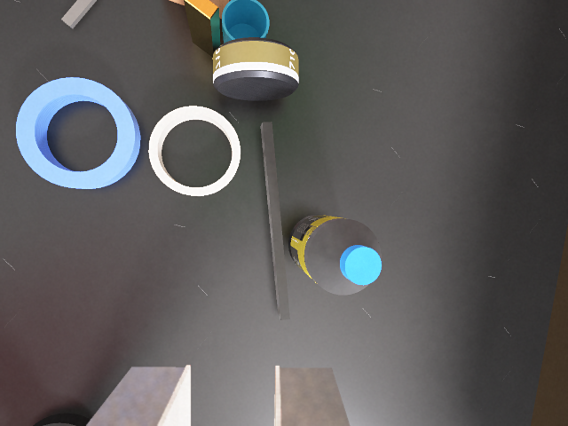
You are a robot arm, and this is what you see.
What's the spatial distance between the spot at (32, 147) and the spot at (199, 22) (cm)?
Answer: roughly 20.0 centimeters
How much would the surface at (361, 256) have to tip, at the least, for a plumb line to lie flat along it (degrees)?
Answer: roughly 90 degrees
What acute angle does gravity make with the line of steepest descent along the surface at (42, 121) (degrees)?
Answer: roughly 0 degrees
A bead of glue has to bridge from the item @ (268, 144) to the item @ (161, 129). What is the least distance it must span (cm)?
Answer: roughly 2.6 centimeters
